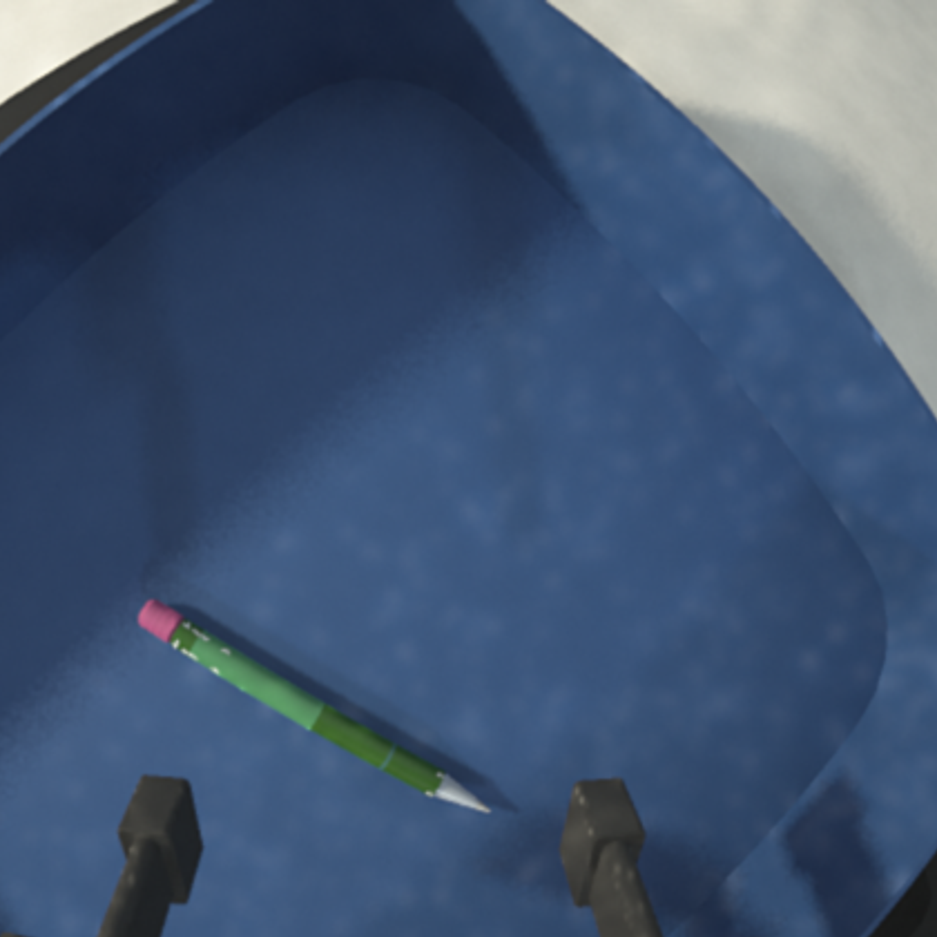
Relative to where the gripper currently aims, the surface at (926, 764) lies 14.5 centimetres right and 0.8 centimetres down.
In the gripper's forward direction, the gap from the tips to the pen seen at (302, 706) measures 3.6 centimetres.
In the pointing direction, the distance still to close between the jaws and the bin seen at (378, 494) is 6.4 centimetres.
